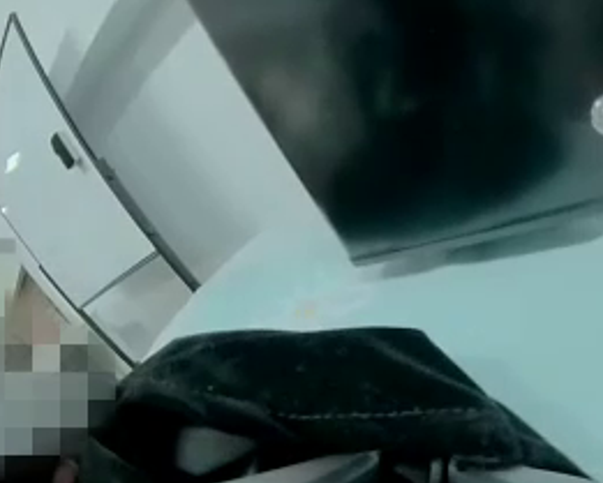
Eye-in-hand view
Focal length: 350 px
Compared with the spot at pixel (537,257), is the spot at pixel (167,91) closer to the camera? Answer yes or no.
no
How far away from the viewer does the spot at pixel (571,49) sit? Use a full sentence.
In this image, the depth of the spot at pixel (571,49) is roughly 12.1 centimeters.
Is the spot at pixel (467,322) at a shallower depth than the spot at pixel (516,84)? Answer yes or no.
no
